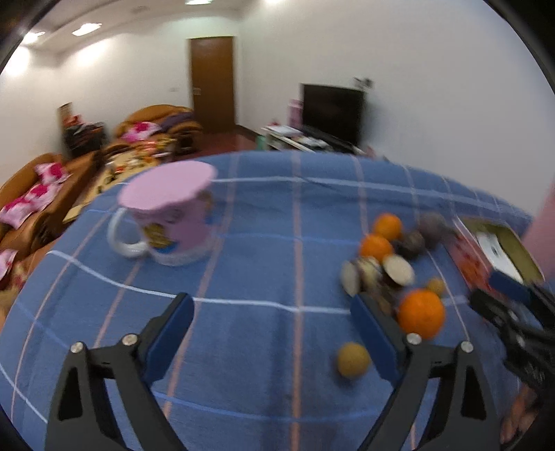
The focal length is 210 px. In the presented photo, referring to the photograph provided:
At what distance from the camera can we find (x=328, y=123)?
1.55 meters

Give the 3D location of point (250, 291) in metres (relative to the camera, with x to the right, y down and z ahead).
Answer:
(-0.018, 0.048, 0.181)

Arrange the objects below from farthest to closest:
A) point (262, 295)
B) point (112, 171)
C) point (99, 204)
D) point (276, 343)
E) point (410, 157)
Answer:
point (112, 171) > point (410, 157) > point (99, 204) > point (262, 295) > point (276, 343)

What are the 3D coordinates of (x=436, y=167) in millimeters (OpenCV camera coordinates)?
(1009, -428, 950)

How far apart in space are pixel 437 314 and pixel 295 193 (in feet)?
0.70

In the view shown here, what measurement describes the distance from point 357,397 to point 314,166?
10.42 inches

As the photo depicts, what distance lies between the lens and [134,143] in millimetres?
2340

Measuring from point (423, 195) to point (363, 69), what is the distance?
1.58 m

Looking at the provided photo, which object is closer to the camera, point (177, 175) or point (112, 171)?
point (177, 175)

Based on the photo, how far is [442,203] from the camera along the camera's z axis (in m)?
0.25

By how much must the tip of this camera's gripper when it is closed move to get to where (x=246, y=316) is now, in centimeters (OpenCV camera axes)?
(-1.9, 2.8, 3.1)

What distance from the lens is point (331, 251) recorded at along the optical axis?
0.22 m

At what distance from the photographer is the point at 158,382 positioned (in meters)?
0.11

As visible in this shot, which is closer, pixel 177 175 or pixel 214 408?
pixel 214 408

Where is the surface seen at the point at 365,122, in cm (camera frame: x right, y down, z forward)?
(73.1, -88.4, 134.9)

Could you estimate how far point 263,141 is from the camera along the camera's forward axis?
230.4cm

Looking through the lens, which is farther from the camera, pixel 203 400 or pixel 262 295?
pixel 262 295

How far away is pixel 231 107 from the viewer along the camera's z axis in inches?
140.75

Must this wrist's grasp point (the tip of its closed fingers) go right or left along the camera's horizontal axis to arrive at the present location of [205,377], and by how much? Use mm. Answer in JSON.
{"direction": "left", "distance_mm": 45}

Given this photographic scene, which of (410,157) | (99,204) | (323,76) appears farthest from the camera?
(323,76)

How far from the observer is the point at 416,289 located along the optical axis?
0.18 m

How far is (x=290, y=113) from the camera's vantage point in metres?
2.02

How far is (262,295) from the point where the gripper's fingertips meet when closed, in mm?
50

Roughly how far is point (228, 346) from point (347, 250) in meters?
0.16

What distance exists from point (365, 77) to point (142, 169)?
181.7 cm

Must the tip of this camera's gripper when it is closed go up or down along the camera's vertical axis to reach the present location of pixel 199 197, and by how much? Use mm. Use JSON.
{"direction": "up", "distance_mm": 69}

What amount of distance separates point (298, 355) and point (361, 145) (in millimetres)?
1656
